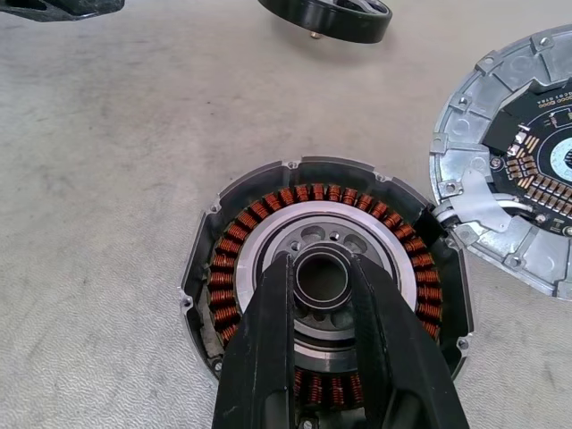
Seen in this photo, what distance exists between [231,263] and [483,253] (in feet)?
0.278

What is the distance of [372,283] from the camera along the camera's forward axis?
84mm

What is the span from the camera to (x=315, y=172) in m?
0.138

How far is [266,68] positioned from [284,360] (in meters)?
0.185

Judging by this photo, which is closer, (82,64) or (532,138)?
(532,138)

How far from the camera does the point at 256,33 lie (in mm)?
229

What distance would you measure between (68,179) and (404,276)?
0.142 meters

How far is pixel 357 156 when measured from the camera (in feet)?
0.572

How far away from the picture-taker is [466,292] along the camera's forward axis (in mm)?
111

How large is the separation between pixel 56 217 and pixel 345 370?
0.405ft

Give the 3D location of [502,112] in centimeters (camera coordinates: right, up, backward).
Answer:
(7.8, 3.7, -12.5)

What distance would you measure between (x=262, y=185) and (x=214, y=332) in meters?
0.055

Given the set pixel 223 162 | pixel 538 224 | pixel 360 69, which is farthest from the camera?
pixel 360 69

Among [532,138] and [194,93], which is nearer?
[532,138]

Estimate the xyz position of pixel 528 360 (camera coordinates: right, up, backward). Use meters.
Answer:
(0.090, -0.053, -0.128)

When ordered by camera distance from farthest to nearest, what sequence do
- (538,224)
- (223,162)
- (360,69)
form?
(360,69), (223,162), (538,224)

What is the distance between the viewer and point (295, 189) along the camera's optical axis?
137 mm

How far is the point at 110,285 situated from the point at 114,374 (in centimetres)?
3.1

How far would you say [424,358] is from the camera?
0.064 meters

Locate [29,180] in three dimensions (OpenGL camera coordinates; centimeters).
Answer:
(-10.8, 1.4, -15.0)

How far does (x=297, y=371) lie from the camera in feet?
0.334

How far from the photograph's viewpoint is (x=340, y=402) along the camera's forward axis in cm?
9.6

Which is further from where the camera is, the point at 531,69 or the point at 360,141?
the point at 360,141
